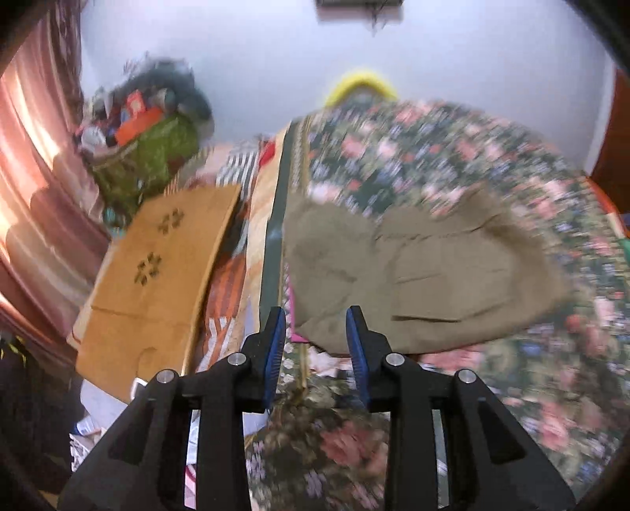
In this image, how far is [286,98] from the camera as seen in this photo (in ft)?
3.592

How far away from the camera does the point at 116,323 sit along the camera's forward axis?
0.326 metres

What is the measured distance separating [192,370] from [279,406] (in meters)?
0.168

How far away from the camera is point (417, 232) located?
265 millimetres

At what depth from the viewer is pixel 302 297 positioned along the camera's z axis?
10.29 inches

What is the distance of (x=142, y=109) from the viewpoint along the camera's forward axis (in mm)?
780

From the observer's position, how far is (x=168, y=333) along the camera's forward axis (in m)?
0.309

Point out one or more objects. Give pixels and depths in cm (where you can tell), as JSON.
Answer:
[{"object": "pink curtain", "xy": [27, 189]}, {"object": "flat cardboard box", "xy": [157, 271], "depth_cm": 38.9}, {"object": "floral bed cover", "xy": [432, 157], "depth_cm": 41.7}]

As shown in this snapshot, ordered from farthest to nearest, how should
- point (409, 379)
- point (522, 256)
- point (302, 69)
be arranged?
point (302, 69), point (522, 256), point (409, 379)

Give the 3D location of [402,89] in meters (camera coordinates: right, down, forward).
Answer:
(0.454, -0.863, 1.001)

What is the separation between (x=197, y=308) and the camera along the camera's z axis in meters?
0.336

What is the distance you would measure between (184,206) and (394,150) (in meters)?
0.483

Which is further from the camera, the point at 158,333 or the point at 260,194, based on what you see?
the point at 260,194

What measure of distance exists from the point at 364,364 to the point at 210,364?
1.052ft

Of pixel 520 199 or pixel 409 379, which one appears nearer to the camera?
pixel 409 379

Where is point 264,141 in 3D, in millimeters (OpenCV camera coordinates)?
(-160, -346, 680)

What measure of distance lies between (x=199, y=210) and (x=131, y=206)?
1.090 m

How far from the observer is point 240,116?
3.863ft
